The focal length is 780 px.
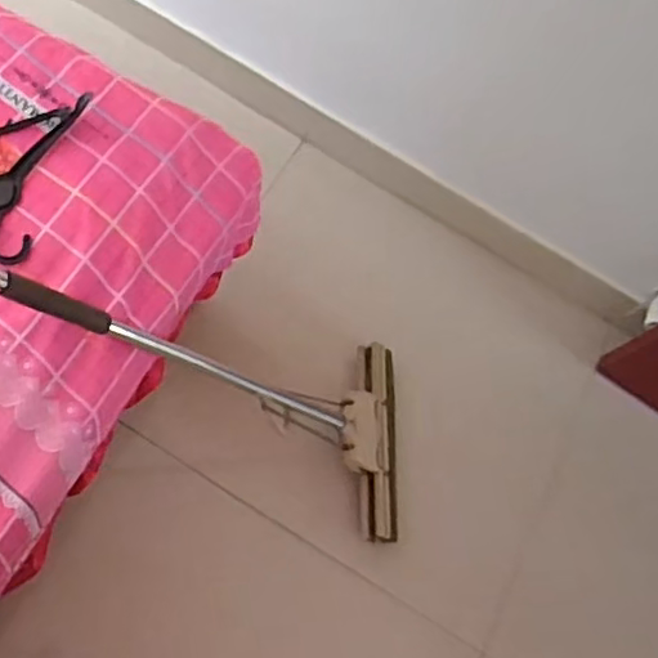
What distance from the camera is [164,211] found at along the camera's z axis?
3.721 feet

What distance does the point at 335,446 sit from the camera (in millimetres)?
1520

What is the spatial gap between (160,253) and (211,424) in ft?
1.77

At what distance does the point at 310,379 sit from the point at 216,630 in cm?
73.3

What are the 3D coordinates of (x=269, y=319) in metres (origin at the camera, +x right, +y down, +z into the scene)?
(-0.164, -0.024, 2.112)

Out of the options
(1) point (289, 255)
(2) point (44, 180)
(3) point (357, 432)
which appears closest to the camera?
(2) point (44, 180)

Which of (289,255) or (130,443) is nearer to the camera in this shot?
(130,443)

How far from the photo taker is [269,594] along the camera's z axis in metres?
1.58

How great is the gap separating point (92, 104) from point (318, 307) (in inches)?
40.41

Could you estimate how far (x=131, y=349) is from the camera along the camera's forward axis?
104.5 centimetres

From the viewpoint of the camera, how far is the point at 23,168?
1066mm

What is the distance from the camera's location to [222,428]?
156.0 cm

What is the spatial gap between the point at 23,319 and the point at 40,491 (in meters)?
0.23

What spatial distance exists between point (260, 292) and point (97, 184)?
102.4 centimetres

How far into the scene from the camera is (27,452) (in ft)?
3.10

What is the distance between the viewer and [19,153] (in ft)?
3.52

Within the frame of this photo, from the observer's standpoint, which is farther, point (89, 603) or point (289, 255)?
point (289, 255)

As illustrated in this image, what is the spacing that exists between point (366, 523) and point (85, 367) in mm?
723

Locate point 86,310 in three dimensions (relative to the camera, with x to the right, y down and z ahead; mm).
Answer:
(-311, -24, 975)

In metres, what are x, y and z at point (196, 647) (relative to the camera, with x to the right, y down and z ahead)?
(-0.277, 0.665, 1.600)

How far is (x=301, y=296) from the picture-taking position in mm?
2081

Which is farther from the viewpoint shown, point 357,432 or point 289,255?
point 289,255

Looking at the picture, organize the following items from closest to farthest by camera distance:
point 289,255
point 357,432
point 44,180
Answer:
point 44,180 < point 357,432 < point 289,255
